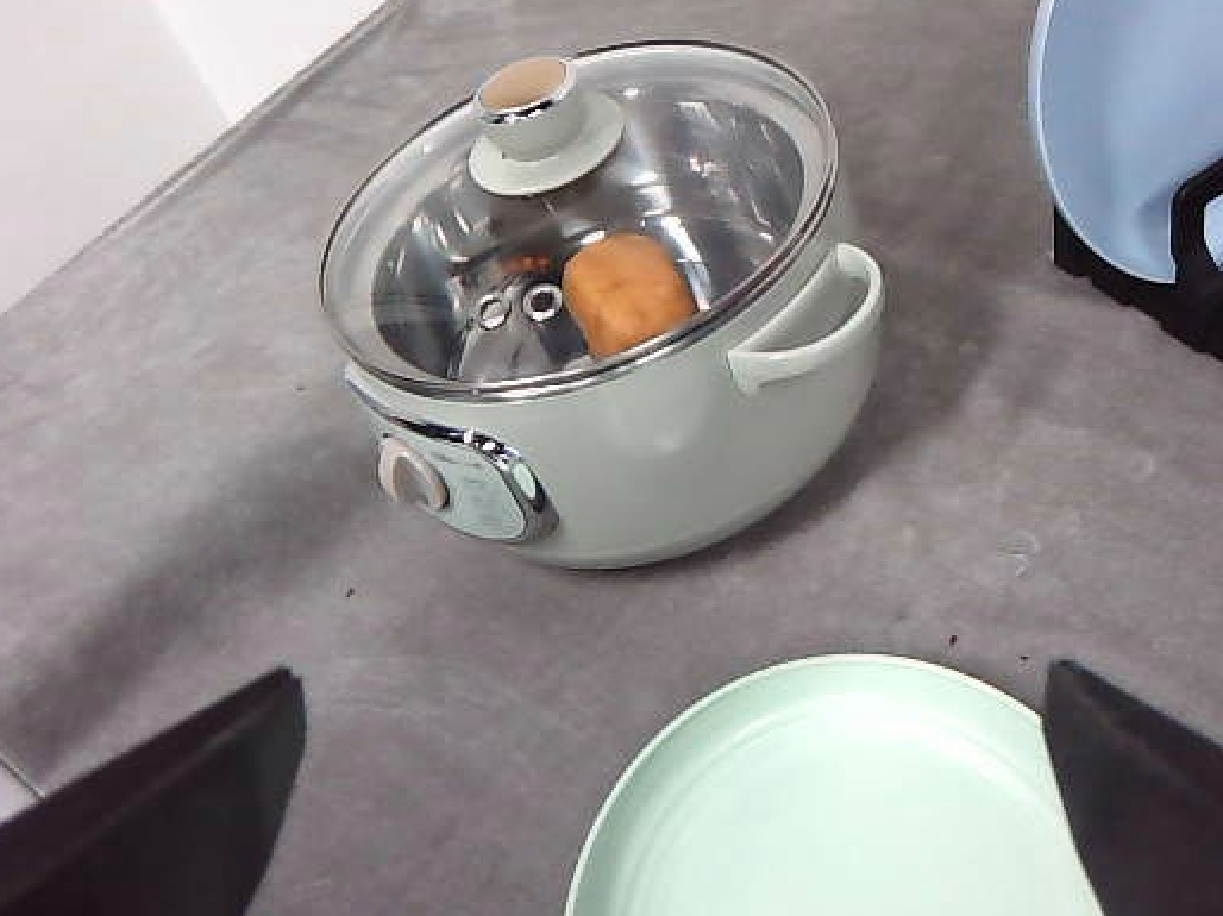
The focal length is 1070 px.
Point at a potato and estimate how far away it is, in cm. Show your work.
Pixel: (629, 291)
Opposite edges: (575, 315), (675, 265)
Span in pixels = √((675 − 575)² + (315 − 265)²) = 112 px
True span ≈ 5.2 cm
Depth = focal length × true span / span in pixels = 1070 × 5.2 / 112 = 49.7 cm
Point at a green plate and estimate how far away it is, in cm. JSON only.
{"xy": [843, 876], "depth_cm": 38.6}
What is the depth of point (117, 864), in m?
0.086
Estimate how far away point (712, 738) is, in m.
0.423
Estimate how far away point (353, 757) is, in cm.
48.3
